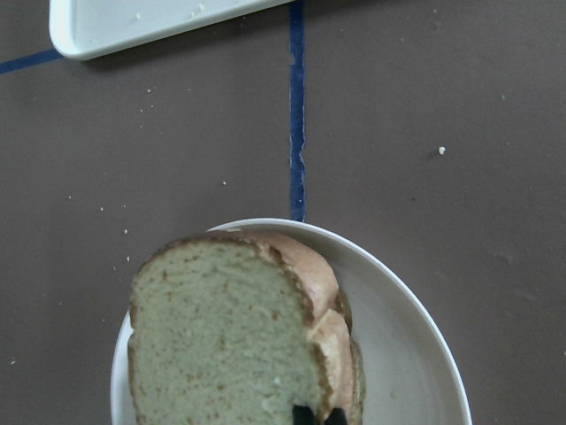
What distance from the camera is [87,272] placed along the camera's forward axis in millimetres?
305

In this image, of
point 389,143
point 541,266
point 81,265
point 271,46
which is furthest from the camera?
point 81,265

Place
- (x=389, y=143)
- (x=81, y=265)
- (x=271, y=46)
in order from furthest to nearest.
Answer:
(x=81, y=265) > (x=271, y=46) > (x=389, y=143)

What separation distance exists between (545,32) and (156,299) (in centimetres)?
22.1

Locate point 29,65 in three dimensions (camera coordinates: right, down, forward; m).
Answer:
(-0.216, -0.124, 0.346)

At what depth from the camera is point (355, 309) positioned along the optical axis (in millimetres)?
219

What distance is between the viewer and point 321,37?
24.5 centimetres

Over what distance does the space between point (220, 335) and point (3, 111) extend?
0.33 metres

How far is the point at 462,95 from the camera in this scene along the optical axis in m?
0.21

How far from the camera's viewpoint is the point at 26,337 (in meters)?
0.33

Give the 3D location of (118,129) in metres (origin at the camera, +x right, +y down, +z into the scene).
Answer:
(-0.123, -0.060, 0.302)

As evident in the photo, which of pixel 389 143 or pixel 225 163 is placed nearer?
pixel 389 143

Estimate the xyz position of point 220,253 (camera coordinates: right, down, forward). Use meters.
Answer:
(-0.023, 0.015, 0.147)

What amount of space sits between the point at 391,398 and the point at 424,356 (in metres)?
0.03

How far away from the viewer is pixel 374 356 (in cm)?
21.2

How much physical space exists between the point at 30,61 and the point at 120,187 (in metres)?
0.15

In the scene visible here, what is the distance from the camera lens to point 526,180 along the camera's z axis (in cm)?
19.9

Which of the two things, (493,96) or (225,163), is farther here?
(225,163)

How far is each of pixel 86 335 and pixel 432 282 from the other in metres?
0.25

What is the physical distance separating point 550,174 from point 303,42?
15.4cm

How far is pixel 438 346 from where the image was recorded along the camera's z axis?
192 mm

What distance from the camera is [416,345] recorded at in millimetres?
201
